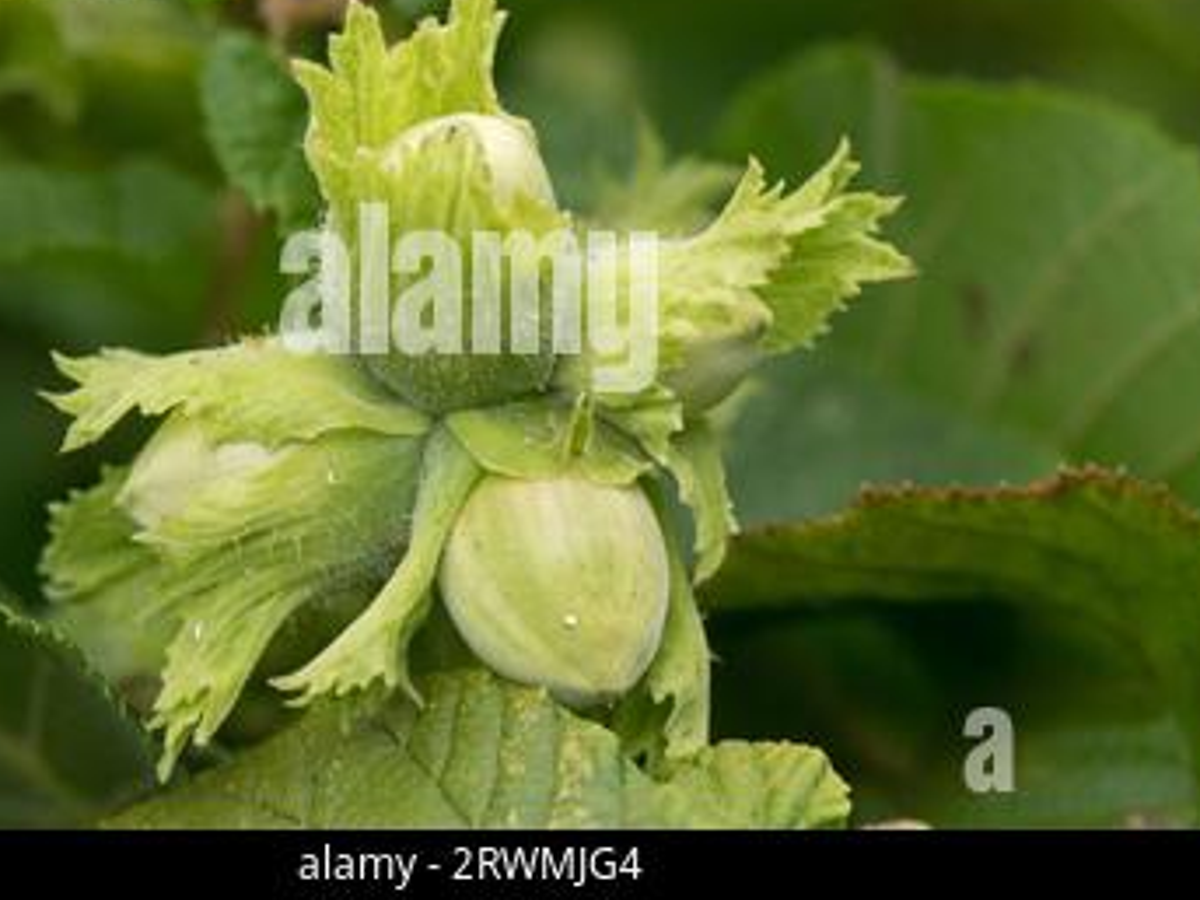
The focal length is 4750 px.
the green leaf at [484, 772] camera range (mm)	340
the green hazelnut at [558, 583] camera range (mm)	330
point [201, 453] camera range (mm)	342
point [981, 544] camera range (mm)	378
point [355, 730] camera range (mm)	344
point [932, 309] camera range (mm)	446
